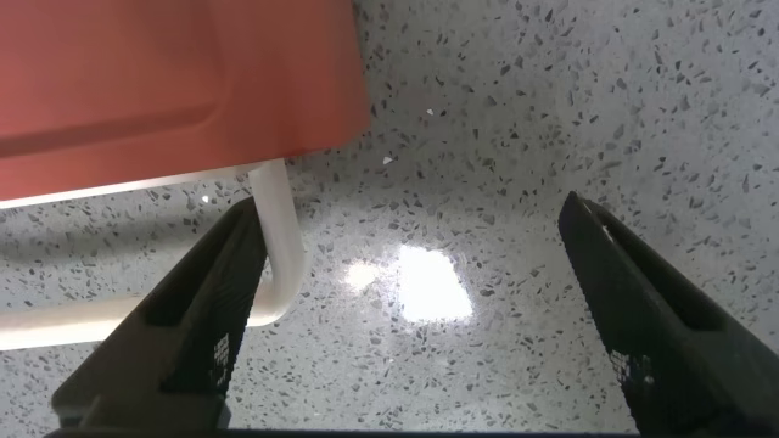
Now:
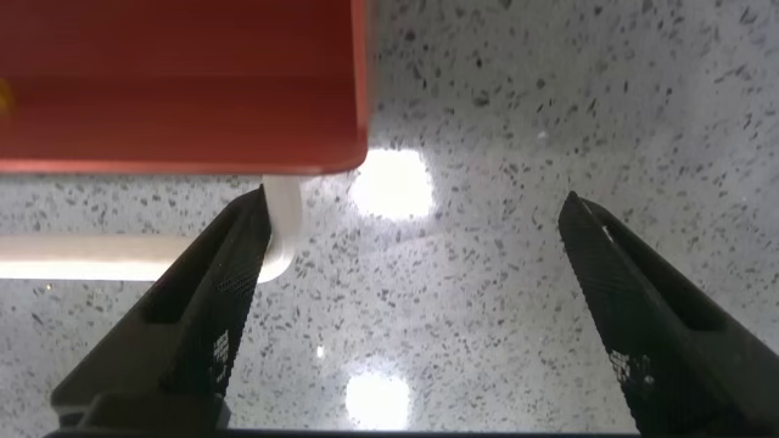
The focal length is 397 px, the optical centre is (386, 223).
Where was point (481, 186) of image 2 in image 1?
[503, 359]
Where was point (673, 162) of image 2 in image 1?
hidden
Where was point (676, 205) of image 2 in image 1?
hidden
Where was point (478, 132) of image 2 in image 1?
[490, 316]
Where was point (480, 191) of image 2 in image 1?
[503, 363]
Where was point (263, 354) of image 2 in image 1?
out of view
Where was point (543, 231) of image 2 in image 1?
[571, 391]
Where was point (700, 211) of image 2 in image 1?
hidden
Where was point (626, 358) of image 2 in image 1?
on the gripper
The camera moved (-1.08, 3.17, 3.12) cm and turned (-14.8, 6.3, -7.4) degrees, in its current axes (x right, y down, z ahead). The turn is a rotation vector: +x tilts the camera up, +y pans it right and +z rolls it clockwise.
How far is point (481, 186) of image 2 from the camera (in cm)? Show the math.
In image 1: (503, 359)
Lens distortion: small
Corrected for the turn = (503, 359) rotated by (14.8, -6.3, 7.4) degrees = (441, 260)
Disparity in y = 260 - 186 = 74 px
Pixels from centre = 260 - 223 = 37 px
Depth = (focal length × move down - pixels from centre × move ahead) / disparity = (397 × 3.17 - 37 × 3.12) / 74 = (1258.49 - 115.44) / 74 = 1143.05 / 74 = 15.4 cm
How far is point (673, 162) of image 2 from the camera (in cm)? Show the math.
In image 1: hidden, so can't triangulate
Estimated depth ≈ 14.6 cm
